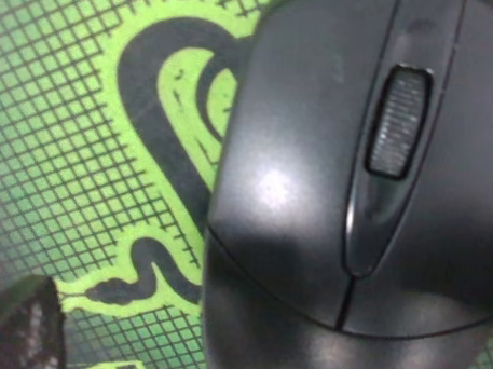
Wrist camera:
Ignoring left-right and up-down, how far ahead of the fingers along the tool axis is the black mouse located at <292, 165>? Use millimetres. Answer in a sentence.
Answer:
The axial distance from the jaws to the black mouse located at <292, 165> is 7 millimetres.
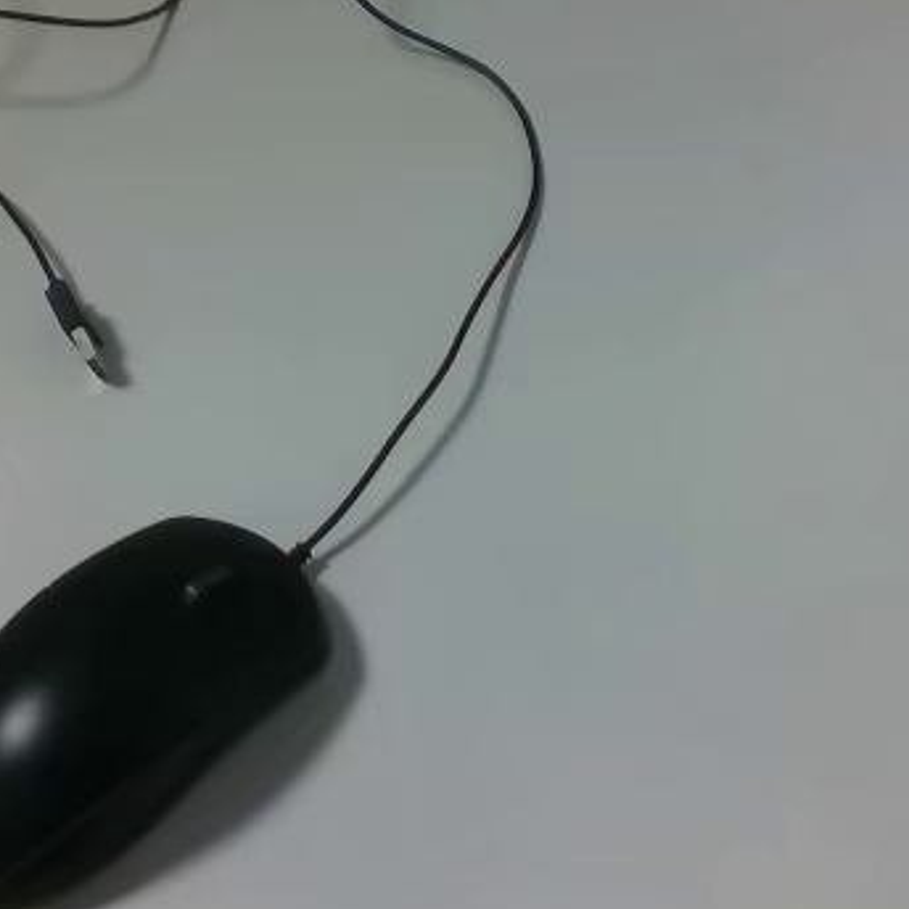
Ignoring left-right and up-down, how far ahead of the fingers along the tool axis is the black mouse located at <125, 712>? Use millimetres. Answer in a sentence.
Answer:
The axial distance from the jaws to the black mouse located at <125, 712> is 214 millimetres.
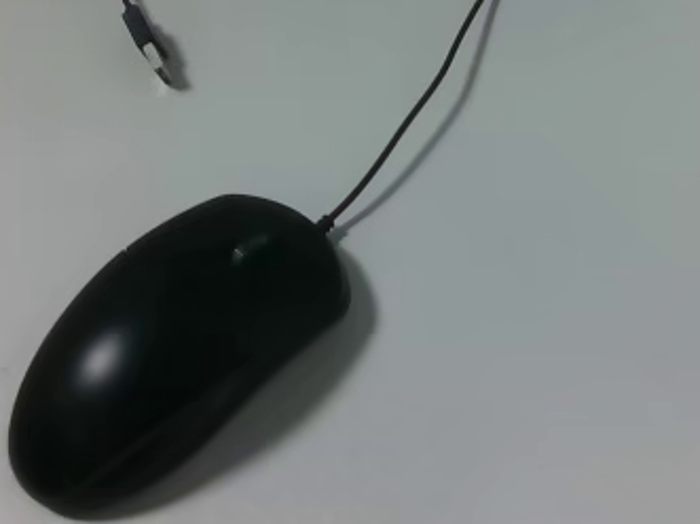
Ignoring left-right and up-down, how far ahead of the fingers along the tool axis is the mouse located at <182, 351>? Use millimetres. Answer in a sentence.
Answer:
The axial distance from the jaws to the mouse located at <182, 351> is 214 millimetres.
